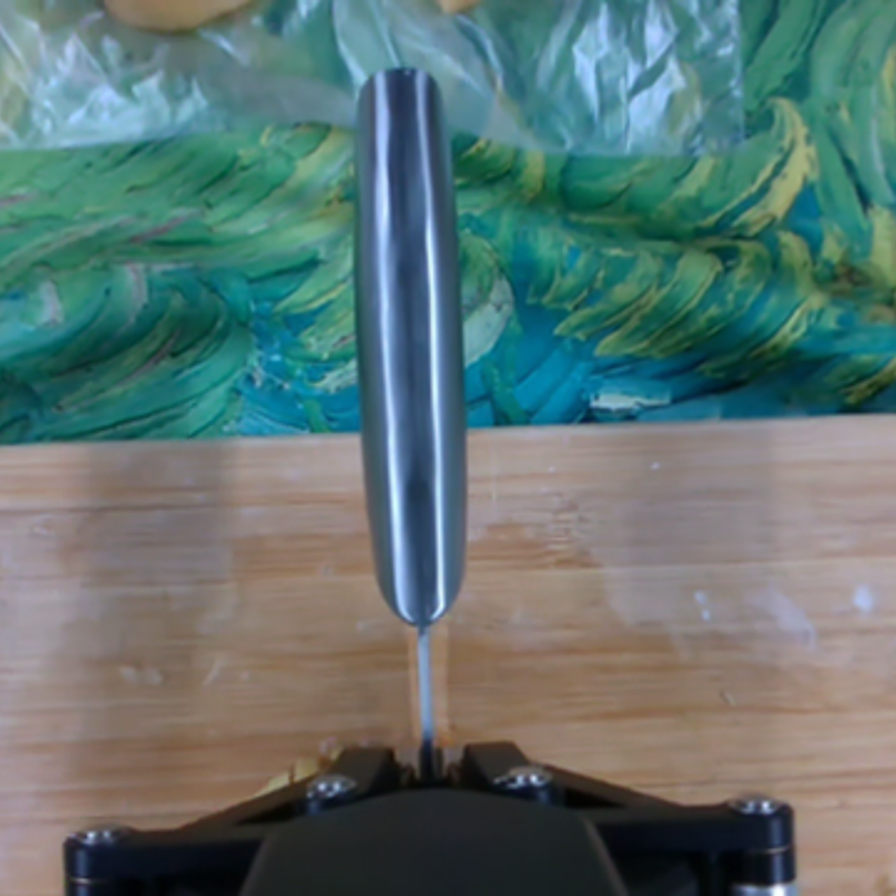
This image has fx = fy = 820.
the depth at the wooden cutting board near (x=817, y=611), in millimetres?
It's 243 mm away.
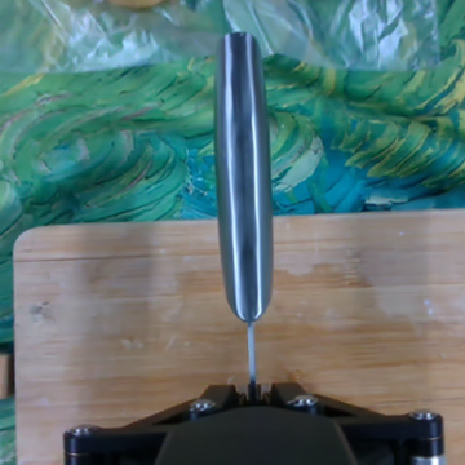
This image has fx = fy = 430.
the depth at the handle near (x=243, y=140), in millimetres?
It's 158 mm away.
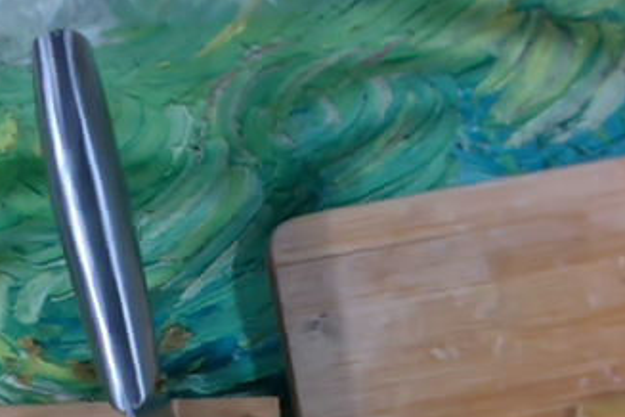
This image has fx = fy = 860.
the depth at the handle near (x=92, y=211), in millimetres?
It's 253 mm away.
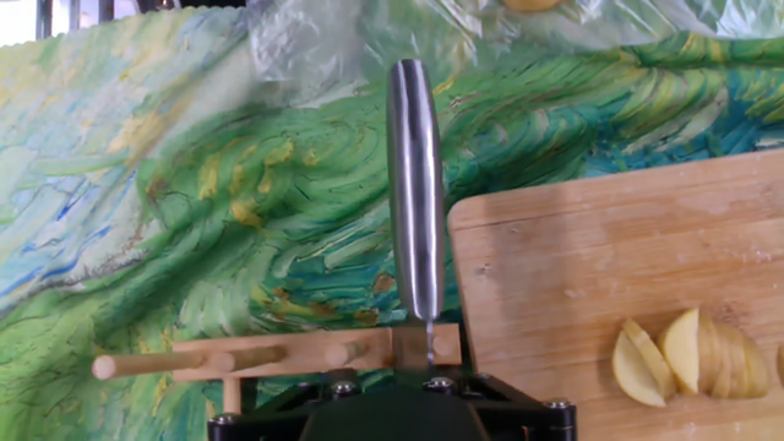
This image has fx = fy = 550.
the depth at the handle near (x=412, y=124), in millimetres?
It's 248 mm away.
